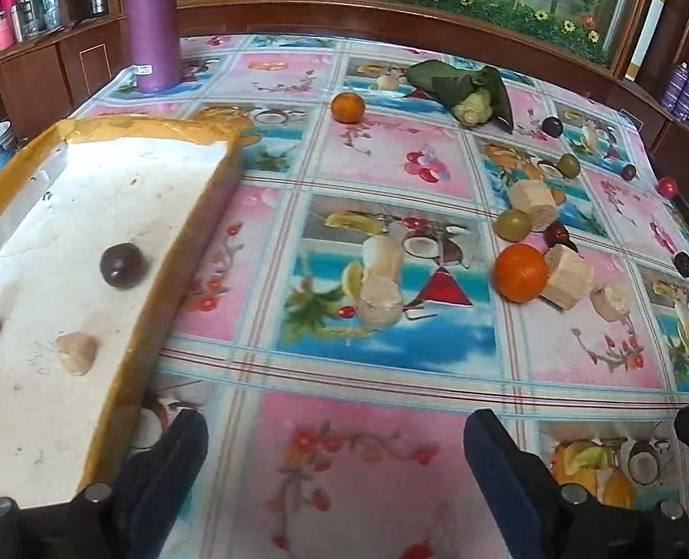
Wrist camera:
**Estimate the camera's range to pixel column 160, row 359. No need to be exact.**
18 cm

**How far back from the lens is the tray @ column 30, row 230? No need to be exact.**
22 cm

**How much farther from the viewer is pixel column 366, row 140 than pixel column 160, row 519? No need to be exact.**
26 cm

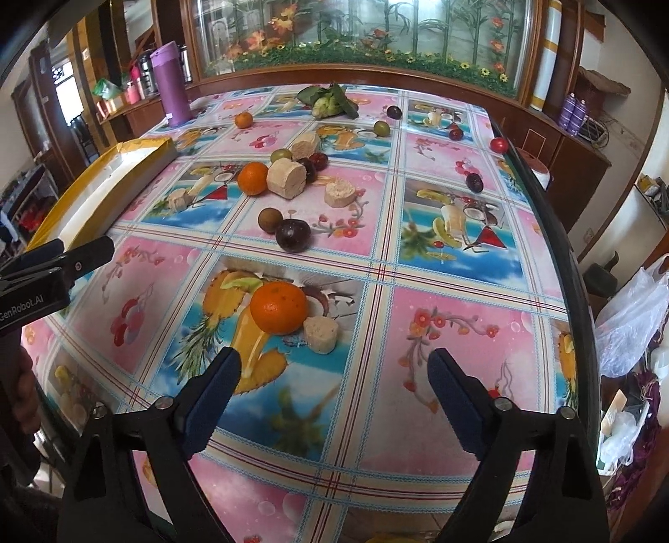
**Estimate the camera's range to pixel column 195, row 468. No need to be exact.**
10 cm

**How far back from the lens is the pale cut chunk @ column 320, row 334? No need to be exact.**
15 cm

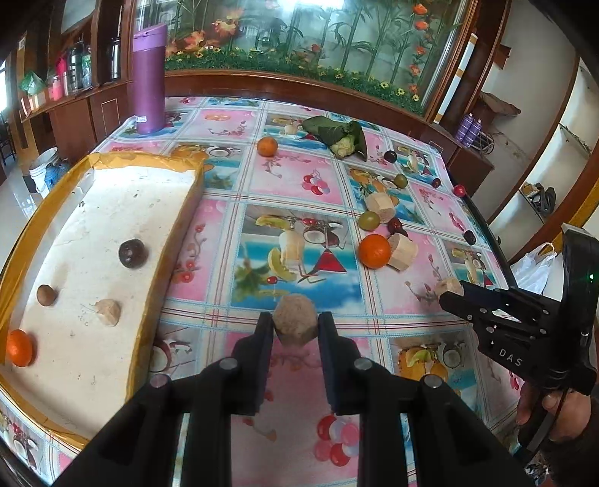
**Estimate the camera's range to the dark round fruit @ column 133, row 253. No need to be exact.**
17 cm

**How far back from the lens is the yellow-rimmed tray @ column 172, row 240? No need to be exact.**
17 cm

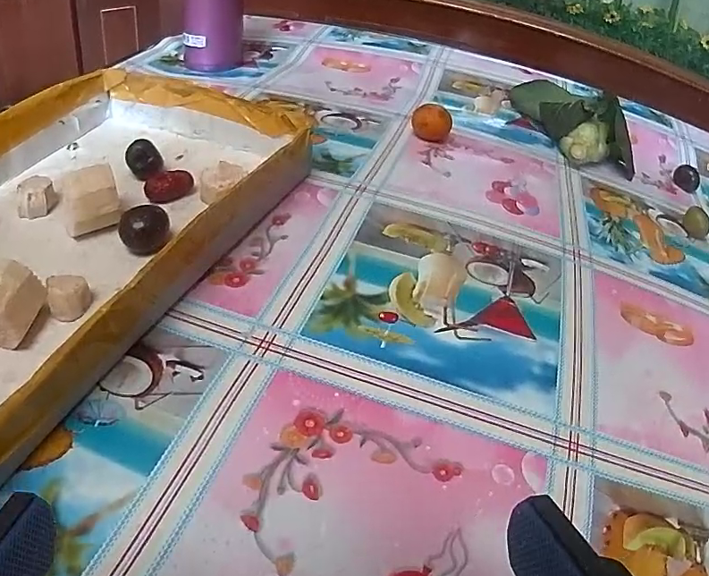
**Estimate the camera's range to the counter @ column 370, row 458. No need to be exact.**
20 cm

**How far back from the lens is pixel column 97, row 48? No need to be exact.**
133 cm

